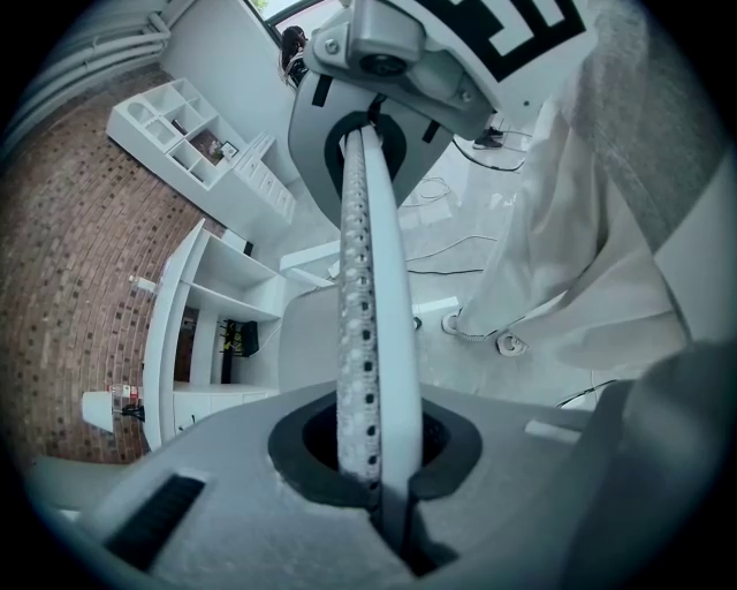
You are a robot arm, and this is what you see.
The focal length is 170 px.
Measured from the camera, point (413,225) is 42.1 in away.
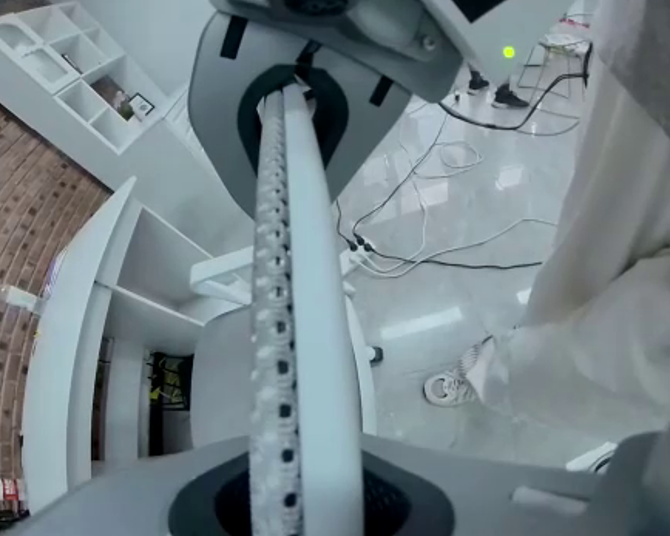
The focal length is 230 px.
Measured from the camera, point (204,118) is 3.3 in away.
